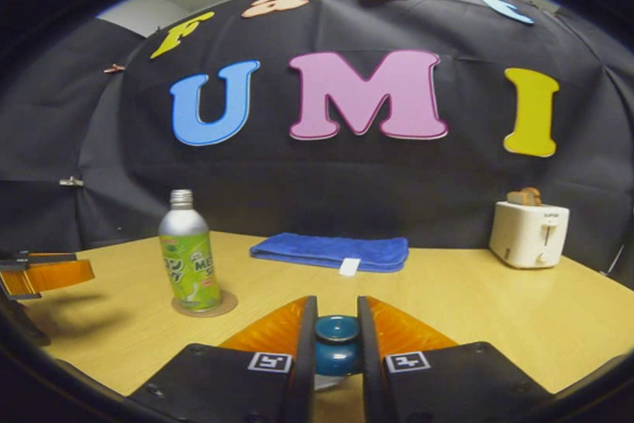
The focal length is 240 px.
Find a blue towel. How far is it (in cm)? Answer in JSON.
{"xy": [330, 250], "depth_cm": 52.3}
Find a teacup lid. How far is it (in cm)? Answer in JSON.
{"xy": [337, 345], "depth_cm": 9.9}
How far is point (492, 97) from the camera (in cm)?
38.2
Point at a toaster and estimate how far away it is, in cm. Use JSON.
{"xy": [528, 232], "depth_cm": 34.9}
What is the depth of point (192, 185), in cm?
63.0
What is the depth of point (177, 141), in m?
0.573
